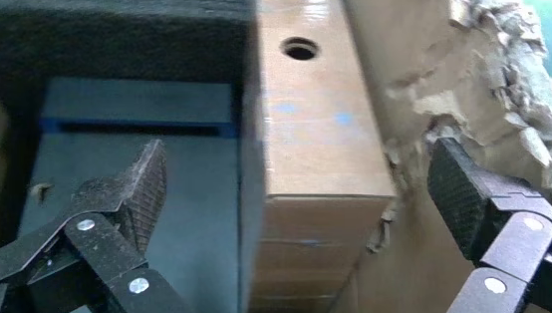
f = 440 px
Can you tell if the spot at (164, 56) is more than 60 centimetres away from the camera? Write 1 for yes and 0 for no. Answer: 0
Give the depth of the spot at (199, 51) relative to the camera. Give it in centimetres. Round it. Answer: Approx. 35 centimetres
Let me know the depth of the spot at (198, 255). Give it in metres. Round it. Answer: Approx. 0.35 metres
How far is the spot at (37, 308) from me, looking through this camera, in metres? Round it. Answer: Approx. 0.10 metres
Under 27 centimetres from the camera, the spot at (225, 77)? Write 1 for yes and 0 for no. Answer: 0
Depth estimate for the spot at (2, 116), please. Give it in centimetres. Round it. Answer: Approx. 39 centimetres
